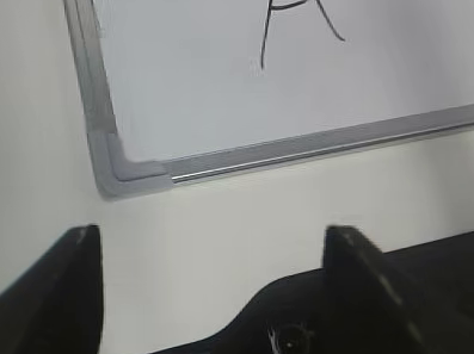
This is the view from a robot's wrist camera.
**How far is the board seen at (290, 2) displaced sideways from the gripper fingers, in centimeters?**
7.0 cm right

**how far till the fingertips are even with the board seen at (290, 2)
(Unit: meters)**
0.346 m

